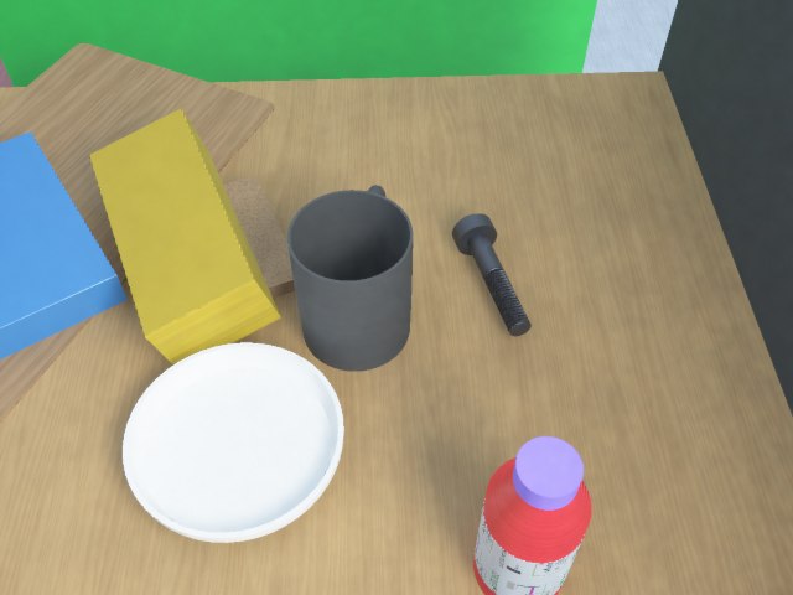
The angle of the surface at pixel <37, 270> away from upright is 90°.
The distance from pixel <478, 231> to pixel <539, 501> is 263 mm.
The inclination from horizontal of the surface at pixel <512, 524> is 63°.
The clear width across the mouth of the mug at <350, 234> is 72 mm.
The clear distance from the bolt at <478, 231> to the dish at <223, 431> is 123 mm.
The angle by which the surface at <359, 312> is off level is 90°.
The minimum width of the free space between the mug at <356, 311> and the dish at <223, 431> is 14 mm.
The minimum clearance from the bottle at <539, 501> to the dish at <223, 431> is 90 mm.
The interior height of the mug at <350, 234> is 91 mm.
